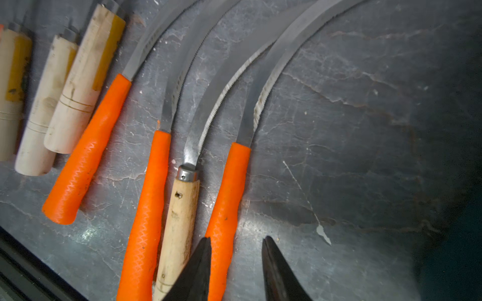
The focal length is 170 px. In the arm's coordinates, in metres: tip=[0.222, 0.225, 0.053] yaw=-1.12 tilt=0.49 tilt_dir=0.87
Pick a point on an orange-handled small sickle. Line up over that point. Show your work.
Orange-handled small sickle: at (223, 222)
Spot straight below the gripper: (249, 215)
Offset right in the image ~ -0.017 m
Offset up in the image ~ -0.002 m
Image right, in the arm's axes = (cos(yaw), sin(yaw)) = (cos(-1.12), sin(-1.12)) = (0.436, -0.900)
Image up, in the arm's axes = (-sin(yaw), cos(yaw)) = (0.900, 0.436)
Move = offset right * image right + offset up * image up = -0.017 * (0.436, -0.900) + (-0.002) * (0.900, 0.436) = (-0.009, 0.014) m
Target = tip + move = (0.222, 0.225) + (-0.009, 0.014) = (0.213, 0.239) m
Length of the move = sqrt((-0.009)**2 + 0.014**2) = 0.017 m
Already lined up (within 0.02 m)? 0.017 < 0.02, so yes
